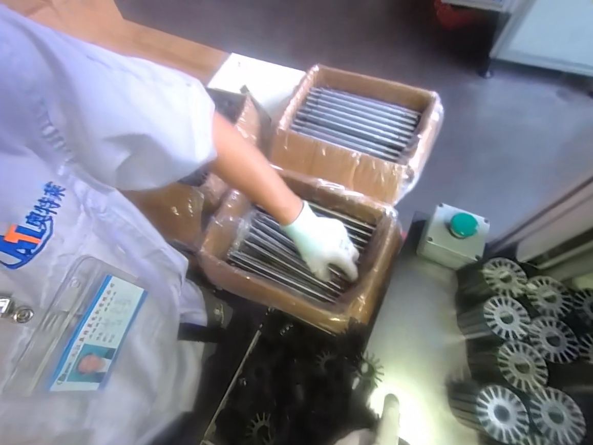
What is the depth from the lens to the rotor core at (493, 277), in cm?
42.7
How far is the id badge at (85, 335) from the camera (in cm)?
24.2
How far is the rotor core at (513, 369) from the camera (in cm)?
38.2
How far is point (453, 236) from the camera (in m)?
0.426
